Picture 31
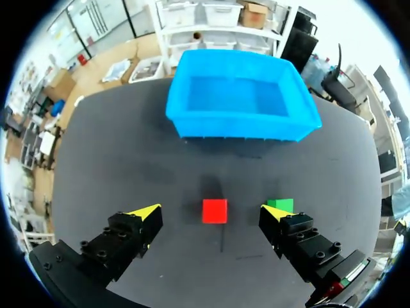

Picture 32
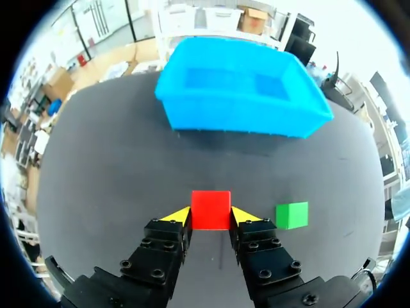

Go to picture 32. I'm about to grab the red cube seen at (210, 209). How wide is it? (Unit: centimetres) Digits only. 3.4
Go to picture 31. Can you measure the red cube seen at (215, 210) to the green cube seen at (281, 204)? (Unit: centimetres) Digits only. 9.3
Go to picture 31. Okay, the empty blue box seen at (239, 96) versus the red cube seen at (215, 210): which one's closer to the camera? red cube
